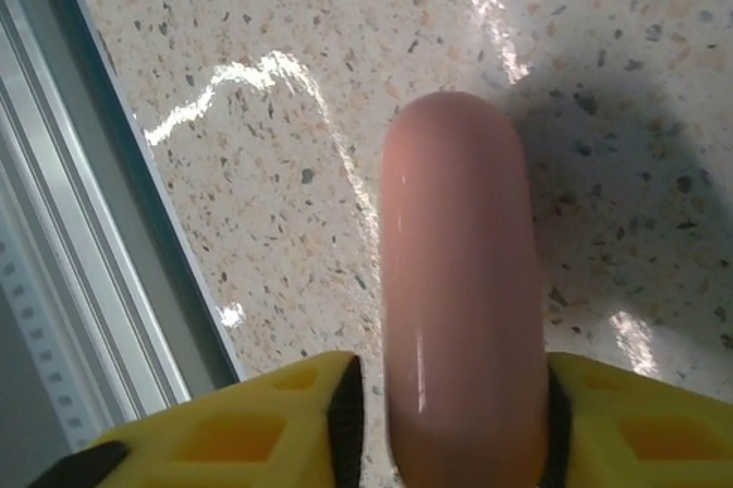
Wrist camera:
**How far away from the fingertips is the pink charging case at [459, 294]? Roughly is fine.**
The gap between the jaw tips and the pink charging case at [459, 294] is about 3 cm.

